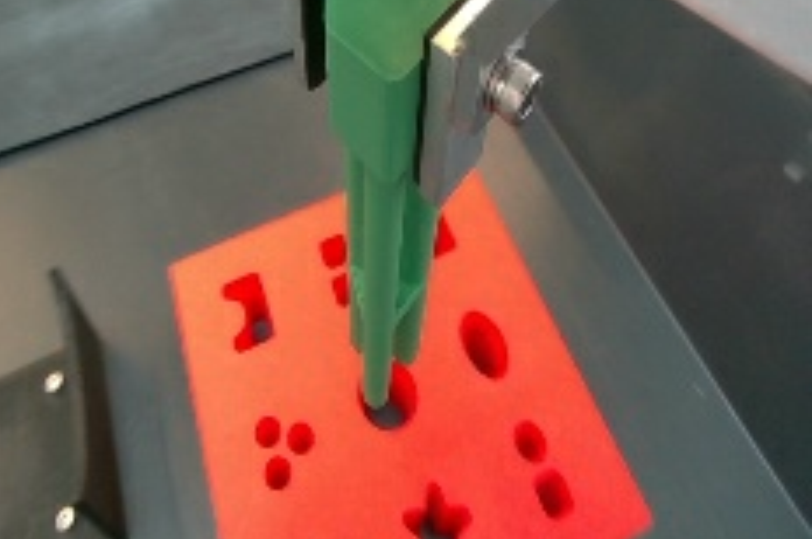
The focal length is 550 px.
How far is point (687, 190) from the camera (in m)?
0.38
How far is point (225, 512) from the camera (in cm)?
30.6
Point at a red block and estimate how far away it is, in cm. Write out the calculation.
Location: (502, 449)
Edge pixels: (214, 501), (564, 351)
Size in the image = sqrt((564 - 214)^2 + (501 - 351)^2) = 381 px
True size: about 22.7 cm
Distance from the camera = focal length * true size / size in the image = 550 * 22.7 / 381 = 32.8 cm
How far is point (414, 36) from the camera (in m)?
0.12
